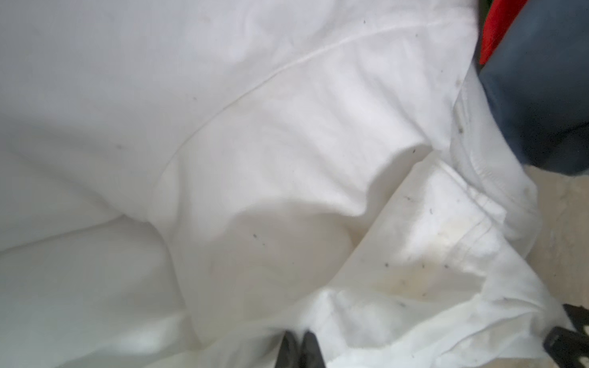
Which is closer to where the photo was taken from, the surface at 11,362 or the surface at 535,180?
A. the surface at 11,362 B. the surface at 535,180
A.
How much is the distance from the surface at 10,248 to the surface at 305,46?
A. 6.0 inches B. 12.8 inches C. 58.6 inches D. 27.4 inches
A.
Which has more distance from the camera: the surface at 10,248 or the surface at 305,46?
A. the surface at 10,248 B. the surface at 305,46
B.
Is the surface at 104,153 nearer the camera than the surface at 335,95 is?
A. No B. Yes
B.
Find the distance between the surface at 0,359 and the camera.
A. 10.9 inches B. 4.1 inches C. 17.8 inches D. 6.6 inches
B.
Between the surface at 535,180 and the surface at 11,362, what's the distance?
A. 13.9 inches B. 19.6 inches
A.
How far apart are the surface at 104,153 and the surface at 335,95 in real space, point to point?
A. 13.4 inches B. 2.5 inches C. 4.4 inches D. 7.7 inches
C.
